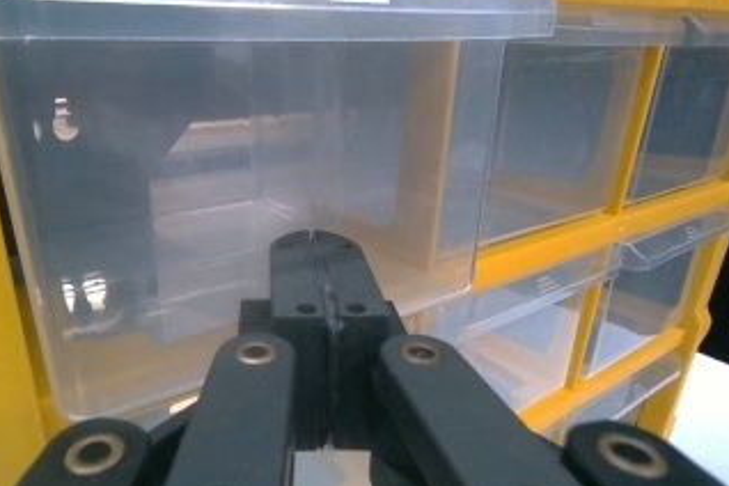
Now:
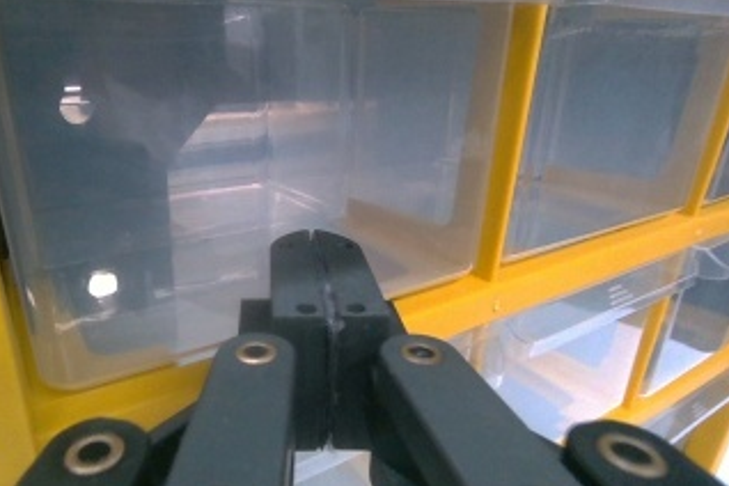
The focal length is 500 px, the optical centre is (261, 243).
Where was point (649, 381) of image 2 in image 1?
[590, 364]
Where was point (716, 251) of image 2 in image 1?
[637, 245]
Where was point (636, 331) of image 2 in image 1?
[573, 315]
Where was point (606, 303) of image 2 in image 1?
[535, 292]
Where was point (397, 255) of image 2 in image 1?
hidden
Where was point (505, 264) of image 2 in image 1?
[443, 260]
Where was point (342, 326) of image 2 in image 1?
on the gripper
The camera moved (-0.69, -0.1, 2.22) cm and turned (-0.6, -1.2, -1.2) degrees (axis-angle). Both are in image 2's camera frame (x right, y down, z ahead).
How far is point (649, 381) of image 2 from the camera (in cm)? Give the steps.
Match in image 1: (590, 364)
Lens distortion: small
Corrected for the turn = (590, 364) rotated by (0.6, 1.2, 1.2) degrees = (602, 367)
Shift in x = 602 - 649 = -47 px
Pixels from centre = 602 - 261 = 341 px
Depth = (focal length × move right - pixels from centre × move ahead) / shift = (500 × (-0.69) - 341 × 2.22) / (-47) = (-345 - 757.02) / (-47) = -1102.02 / (-47) = 23.4 cm
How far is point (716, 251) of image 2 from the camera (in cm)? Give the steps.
Match in image 1: (637, 245)
Lens distortion: small
Corrected for the turn = (637, 245) rotated by (0.6, 1.2, 1.2) degrees = (654, 248)
Shift in x = 654 - 716 = -62 px
Pixels from centre = 654 - 261 = 393 px
Depth = (focal length × move right - pixels from centre × move ahead) / shift = (500 × (-0.69) - 393 × 2.22) / (-62) = (-345 - 872.46) / (-62) = -1217.46 / (-62) = 19.6 cm
